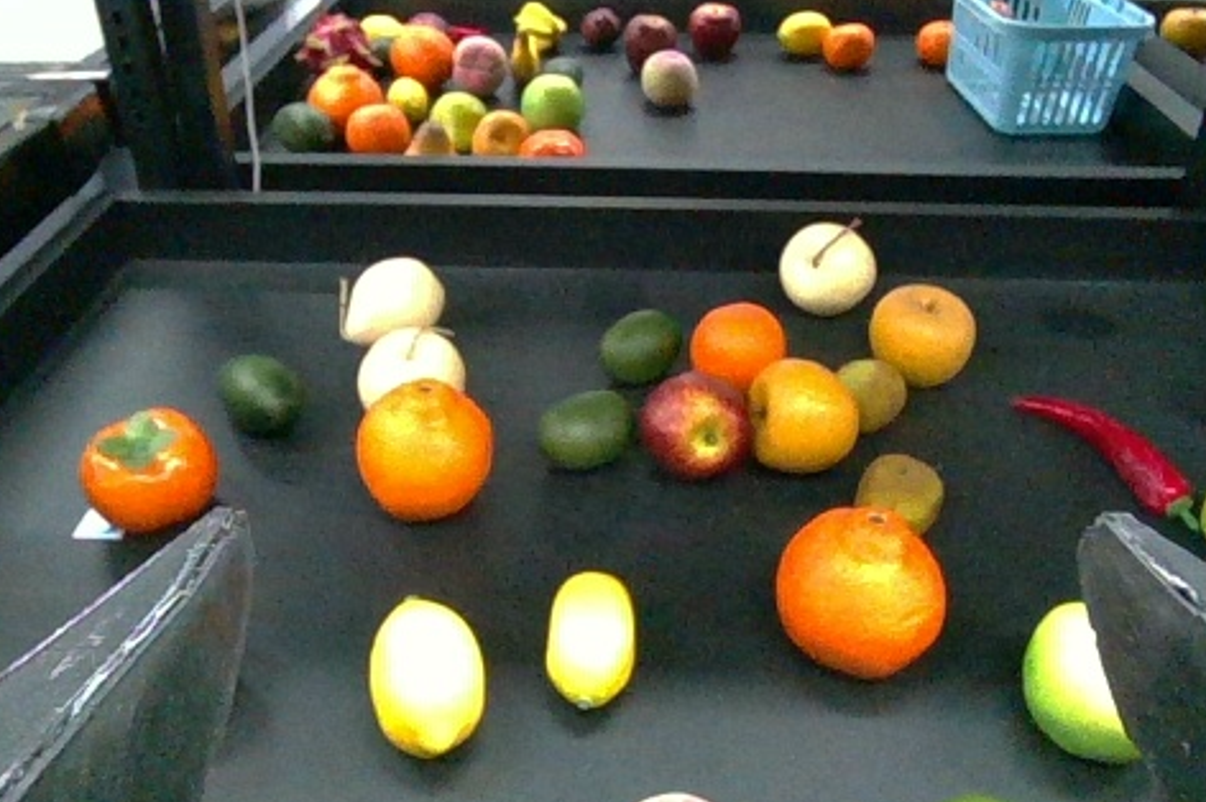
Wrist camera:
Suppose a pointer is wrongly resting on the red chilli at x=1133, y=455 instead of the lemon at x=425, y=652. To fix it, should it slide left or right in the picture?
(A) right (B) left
(B) left

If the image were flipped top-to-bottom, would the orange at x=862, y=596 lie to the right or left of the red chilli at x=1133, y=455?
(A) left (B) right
(A) left

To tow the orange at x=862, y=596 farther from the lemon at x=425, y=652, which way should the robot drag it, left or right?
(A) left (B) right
(B) right

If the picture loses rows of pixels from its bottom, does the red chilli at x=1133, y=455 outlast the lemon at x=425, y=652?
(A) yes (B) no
(A) yes

